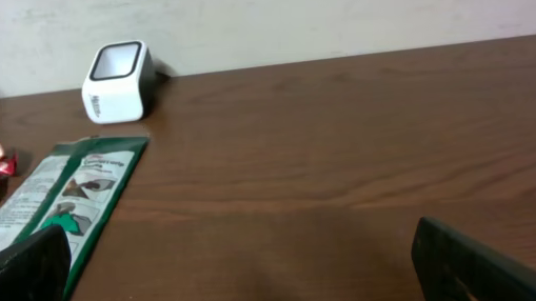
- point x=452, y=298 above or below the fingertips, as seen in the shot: below
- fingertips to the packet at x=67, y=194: 32 cm
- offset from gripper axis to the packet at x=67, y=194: left 18 cm, down 14 cm
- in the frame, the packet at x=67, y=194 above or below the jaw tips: above
